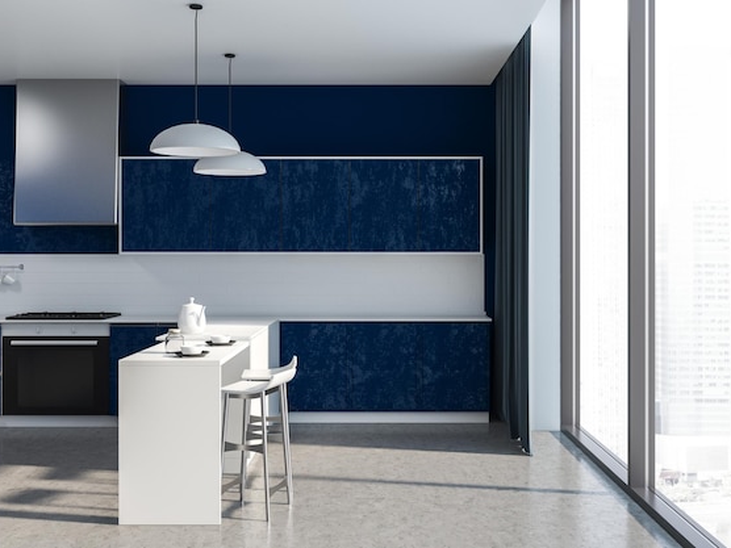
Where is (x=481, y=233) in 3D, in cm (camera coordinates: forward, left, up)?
(714, -103, 36)

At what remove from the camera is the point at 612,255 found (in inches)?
213

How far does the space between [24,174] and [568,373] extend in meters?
4.96

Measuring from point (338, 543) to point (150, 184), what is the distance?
4137 millimetres

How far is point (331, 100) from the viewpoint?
751cm

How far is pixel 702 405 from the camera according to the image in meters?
3.88

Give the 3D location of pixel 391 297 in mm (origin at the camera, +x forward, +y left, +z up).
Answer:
(7528, -239, -221)

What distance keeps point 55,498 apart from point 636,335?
357 cm

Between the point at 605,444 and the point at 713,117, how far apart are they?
8.94 feet

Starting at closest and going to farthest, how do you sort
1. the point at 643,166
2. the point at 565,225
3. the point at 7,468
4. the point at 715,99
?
the point at 715,99
the point at 643,166
the point at 7,468
the point at 565,225

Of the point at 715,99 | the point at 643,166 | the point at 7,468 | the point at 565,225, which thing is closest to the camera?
the point at 715,99

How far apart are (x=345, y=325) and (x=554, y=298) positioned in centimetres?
177

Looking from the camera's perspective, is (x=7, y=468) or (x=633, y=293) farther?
(x=7, y=468)

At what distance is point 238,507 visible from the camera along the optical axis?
4.62m

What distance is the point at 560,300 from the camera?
21.8 feet

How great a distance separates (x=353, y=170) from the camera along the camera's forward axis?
281 inches

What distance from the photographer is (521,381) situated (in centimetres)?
609

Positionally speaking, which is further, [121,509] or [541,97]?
[541,97]

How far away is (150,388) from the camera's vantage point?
427 cm

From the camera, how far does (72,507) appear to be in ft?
15.3

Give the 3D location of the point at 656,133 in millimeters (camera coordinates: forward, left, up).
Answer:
(4521, -1631, 788)

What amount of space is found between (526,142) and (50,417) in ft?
14.9

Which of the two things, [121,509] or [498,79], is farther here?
[498,79]
